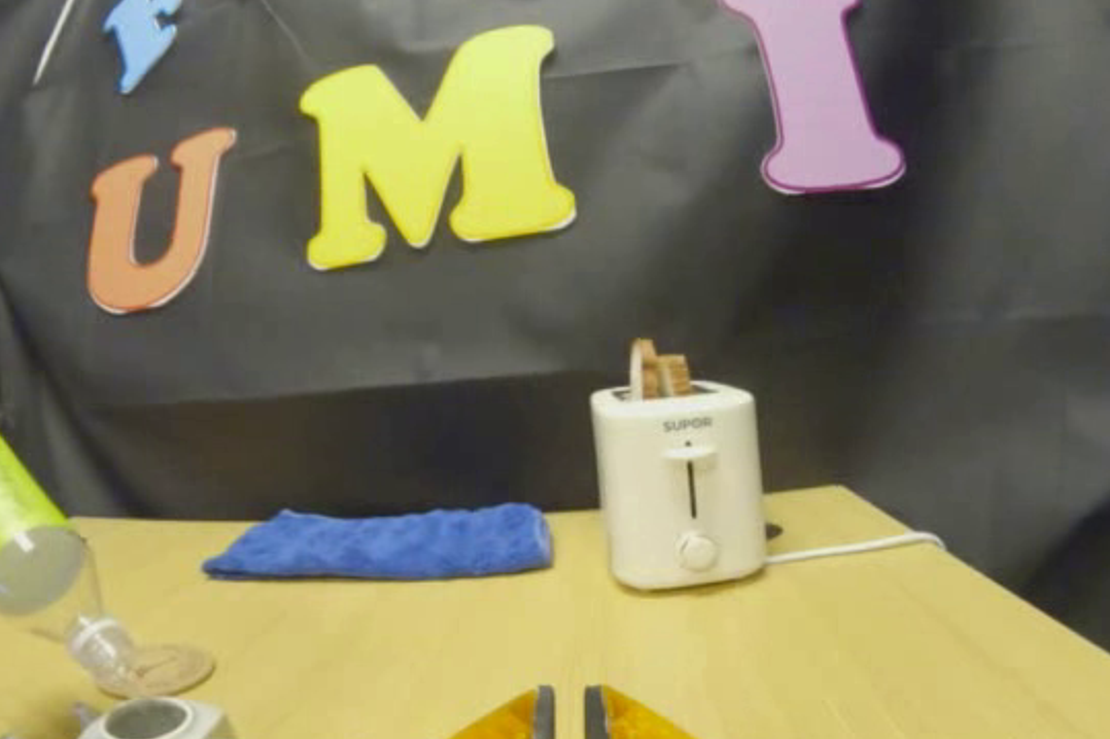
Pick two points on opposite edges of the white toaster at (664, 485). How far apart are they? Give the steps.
Physical size ≈ 12.2 cm
Endpoints: (599, 492), (761, 475)
Size in pixels = √((761 - 599)² + (492 - 475)²) = 163 px
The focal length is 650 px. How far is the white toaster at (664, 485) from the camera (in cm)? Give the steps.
Depth = focal length · physical size / size in pixels = 650 · 12.2 / 163 = 48.7 cm
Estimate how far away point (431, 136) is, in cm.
72.8
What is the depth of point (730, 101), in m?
0.615
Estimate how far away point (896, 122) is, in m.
0.567
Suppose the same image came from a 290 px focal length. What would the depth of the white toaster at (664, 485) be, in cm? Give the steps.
Depth = focal length · physical size / size in pixels = 290 · 12.2 / 163 = 21.7 cm
